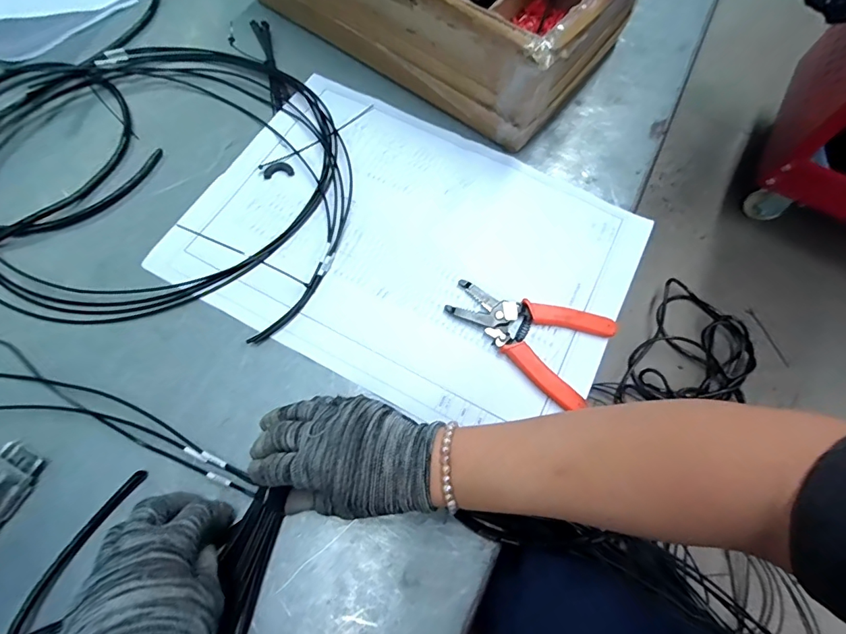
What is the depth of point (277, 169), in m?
0.476
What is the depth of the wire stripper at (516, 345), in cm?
41.5
